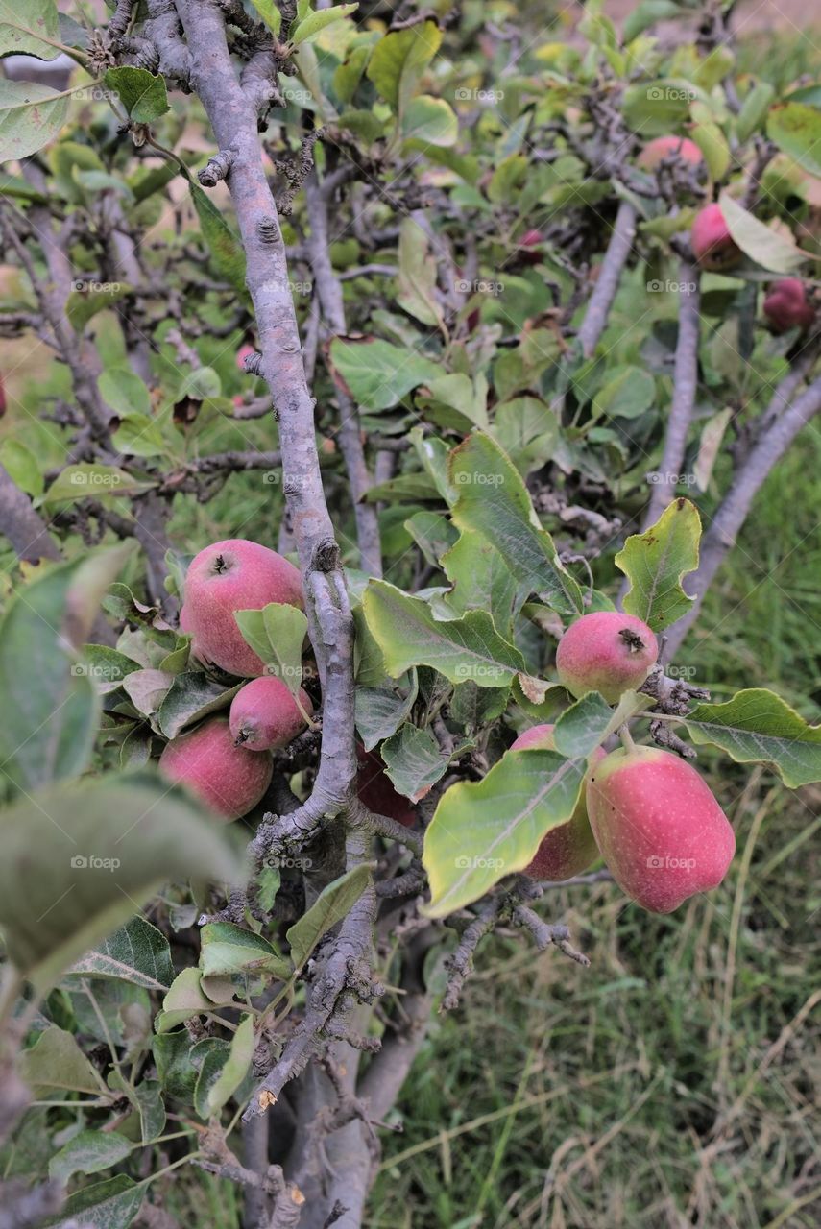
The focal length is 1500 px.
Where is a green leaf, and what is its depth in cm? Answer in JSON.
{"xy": [509, 520], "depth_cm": 55.5}
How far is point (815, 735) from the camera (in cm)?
50.2
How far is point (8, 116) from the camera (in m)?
0.567
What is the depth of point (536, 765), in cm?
48.3
